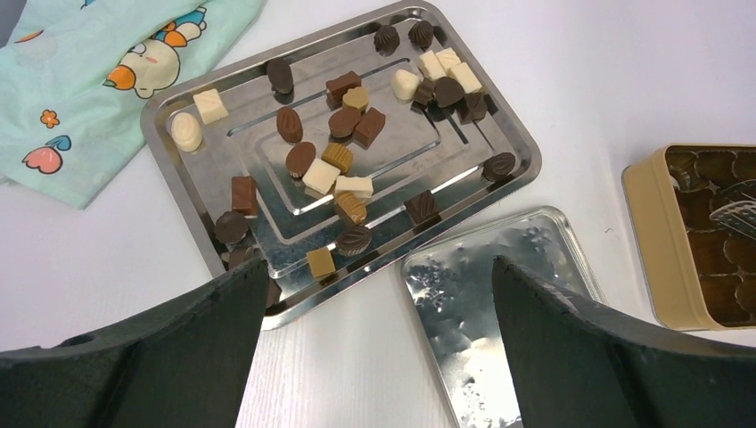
(1) Compared with the right side of the image, does the left side show more or less of the gold tin near [644, 234]?
Solution: less
(2) Hooking the gold tin near [644, 234] and towing it leftward across the picture would take it which way, away from the centre or toward the centre?
Solution: toward the centre
